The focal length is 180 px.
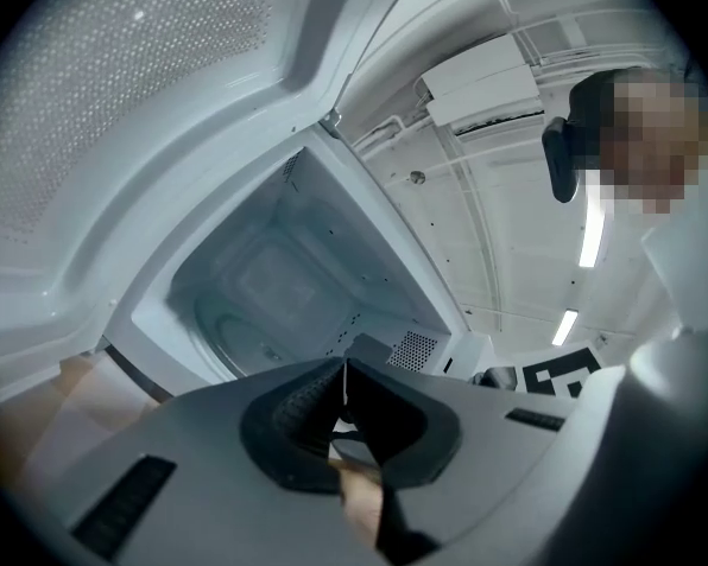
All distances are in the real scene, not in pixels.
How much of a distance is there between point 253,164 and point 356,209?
86 millimetres

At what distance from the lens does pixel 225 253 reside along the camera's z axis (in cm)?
26.7

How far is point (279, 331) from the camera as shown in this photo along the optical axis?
37.4cm

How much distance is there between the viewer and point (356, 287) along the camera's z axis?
15.13 inches

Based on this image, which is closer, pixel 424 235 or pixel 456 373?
pixel 456 373

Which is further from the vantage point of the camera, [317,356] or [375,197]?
[317,356]

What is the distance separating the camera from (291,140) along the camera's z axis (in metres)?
0.10

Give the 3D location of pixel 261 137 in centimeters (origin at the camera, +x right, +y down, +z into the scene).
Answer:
(-5.1, -8.1, 7.5)

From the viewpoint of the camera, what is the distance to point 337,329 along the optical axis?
43.2cm

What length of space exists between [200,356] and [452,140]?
2.78 metres

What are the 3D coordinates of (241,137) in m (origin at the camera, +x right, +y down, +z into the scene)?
(-0.056, -0.073, 0.064)

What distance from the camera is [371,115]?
1.95 m

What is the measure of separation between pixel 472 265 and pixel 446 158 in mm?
2235

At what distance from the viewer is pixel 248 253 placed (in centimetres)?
32.3

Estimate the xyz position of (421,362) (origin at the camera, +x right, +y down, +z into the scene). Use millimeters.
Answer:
(96, 114, 238)

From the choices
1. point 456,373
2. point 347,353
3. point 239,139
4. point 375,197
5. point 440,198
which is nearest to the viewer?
point 239,139

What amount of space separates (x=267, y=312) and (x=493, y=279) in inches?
164.33

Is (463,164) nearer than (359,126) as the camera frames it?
Yes

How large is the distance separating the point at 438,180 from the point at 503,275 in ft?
7.28

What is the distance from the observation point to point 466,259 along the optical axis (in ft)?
10.95

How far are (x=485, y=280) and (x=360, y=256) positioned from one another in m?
4.19

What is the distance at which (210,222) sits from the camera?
0.311ft

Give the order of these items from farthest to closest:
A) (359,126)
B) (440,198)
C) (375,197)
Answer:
(440,198) → (359,126) → (375,197)
